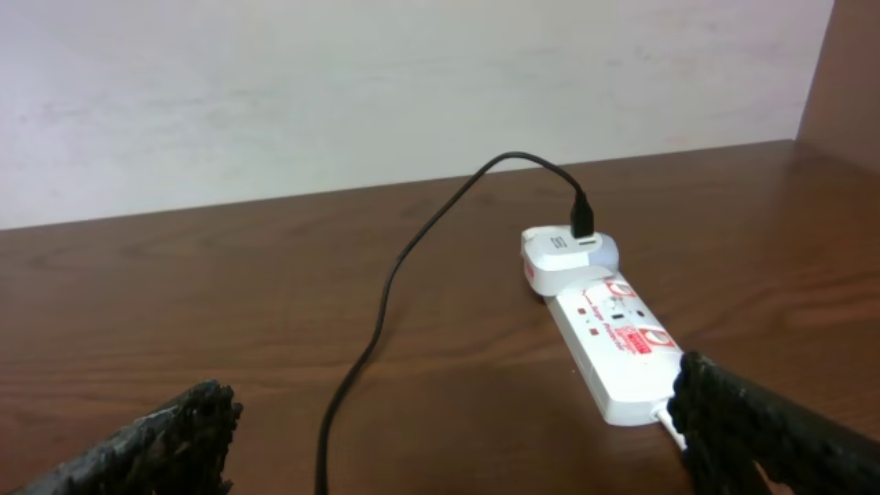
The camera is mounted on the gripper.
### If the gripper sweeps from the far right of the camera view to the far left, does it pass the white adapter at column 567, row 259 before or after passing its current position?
before

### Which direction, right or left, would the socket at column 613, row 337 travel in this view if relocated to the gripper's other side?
left

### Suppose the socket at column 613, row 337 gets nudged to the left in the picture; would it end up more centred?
yes

